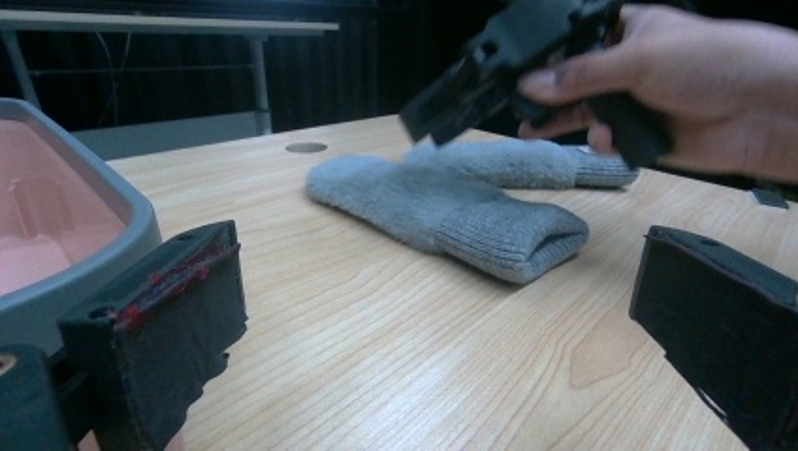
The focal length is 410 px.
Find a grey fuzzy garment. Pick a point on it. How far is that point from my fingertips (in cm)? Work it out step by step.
Where the fingertips would meet: pixel (433, 252), depth ≈ 11.4 cm
Grey fuzzy garment: pixel (450, 215), depth ≈ 26.1 cm
Forward = object depth − fingertip depth = 26.1 − 11.4 = 14.7 cm
Right of the fingertips ≈ 2.3 cm
Down from the fingertips ≈ -1.4 cm
Distance = √(forward² + right² + down²) = √(14.7² + 2.3² + (-1.4)²) = 14.9 cm
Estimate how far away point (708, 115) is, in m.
0.20
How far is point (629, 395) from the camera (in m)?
0.17
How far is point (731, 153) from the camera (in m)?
0.20
